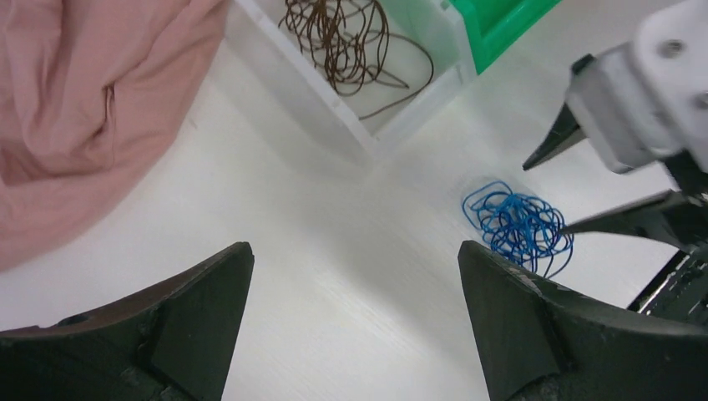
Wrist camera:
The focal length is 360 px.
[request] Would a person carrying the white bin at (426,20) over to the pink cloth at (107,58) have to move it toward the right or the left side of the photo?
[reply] left
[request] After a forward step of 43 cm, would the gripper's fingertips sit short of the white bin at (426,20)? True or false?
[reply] false
